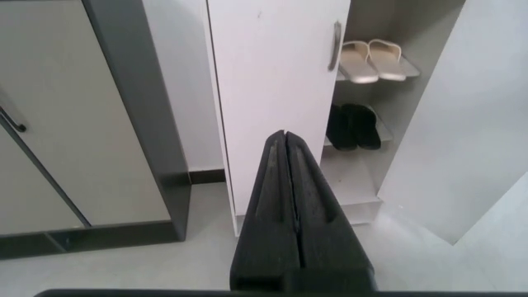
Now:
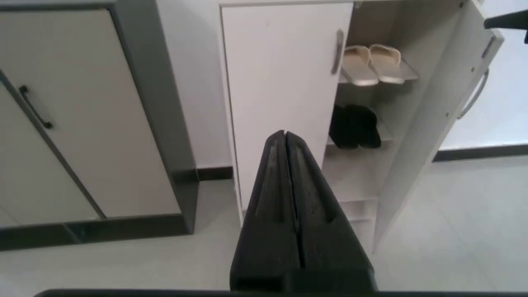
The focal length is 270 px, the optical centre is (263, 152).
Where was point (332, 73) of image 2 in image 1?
[330, 70]
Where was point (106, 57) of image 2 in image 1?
[82, 52]
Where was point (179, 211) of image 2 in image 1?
[168, 218]
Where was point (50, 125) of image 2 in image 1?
[23, 128]
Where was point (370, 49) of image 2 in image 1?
[368, 44]
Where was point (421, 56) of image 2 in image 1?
[424, 51]
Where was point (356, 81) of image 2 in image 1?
[355, 78]
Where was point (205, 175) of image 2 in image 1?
[198, 178]
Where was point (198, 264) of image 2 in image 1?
[190, 273]
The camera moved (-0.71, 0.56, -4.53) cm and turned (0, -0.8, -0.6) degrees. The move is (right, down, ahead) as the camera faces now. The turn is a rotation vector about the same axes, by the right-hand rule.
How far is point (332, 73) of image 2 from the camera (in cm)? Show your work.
Match in image 1: (330, 70)
Lens distortion: small
With the camera's turn undone = (330, 70) rotated by (0, 0.8, 0.6) degrees = (335, 70)
Parallax in x = 335 − 332 = 3 px, too small to triangulate
Estimated depth ≈ 60.9 cm
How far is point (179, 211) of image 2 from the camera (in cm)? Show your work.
Match in image 1: (168, 218)
Lens distortion: small
With the camera's turn undone = (168, 218) rotated by (0, 0.8, 0.6) degrees = (172, 217)
Parallax in x = 172 − 179 = -7 px, too small to triangulate
Estimated depth ≈ 89.3 cm
